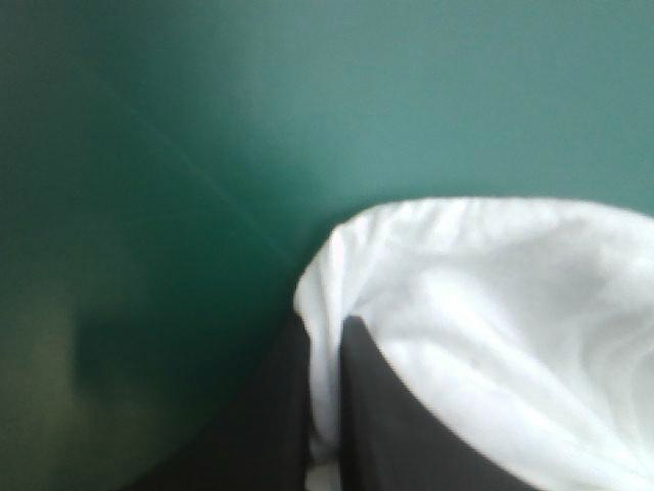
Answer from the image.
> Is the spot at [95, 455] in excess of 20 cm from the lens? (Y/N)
N
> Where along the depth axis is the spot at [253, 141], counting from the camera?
Roughly 11.8 cm
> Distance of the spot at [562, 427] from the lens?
Roughly 12.9 cm
